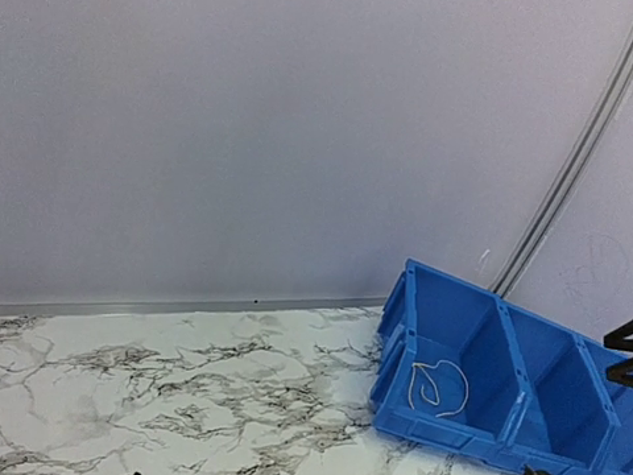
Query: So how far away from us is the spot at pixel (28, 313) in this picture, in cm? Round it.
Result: Approx. 44 centimeters
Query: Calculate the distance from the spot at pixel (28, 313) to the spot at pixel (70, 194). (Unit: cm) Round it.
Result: Approx. 15 centimeters
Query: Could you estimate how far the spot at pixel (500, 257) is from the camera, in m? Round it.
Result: Approx. 0.85 meters
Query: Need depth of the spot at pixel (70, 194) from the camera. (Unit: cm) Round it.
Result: Approx. 42 centimeters
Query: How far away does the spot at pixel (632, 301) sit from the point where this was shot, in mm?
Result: Approx. 653 millimeters
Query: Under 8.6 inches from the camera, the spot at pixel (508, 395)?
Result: No
